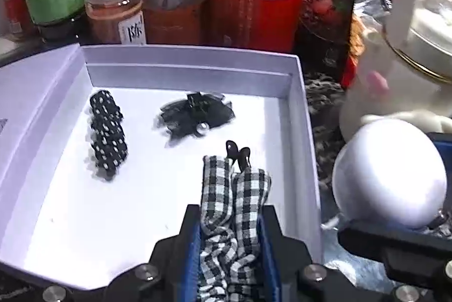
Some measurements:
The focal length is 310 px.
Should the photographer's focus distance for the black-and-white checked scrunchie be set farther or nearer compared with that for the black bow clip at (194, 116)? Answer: nearer
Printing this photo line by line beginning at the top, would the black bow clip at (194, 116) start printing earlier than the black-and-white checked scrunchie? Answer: yes
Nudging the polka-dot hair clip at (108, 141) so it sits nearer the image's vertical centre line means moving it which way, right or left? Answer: right
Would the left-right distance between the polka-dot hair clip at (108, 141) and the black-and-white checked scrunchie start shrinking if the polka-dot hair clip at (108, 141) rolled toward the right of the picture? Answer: yes
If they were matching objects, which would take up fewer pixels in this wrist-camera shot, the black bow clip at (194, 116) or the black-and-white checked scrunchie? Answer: the black bow clip
